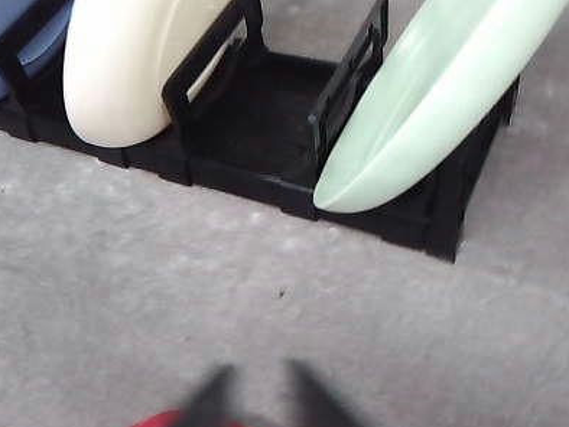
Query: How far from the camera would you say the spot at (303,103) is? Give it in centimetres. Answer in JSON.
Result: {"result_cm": 44.1}
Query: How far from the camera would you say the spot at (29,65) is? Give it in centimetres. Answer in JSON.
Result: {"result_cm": 45.5}
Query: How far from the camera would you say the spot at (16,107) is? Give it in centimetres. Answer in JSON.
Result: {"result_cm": 44.7}
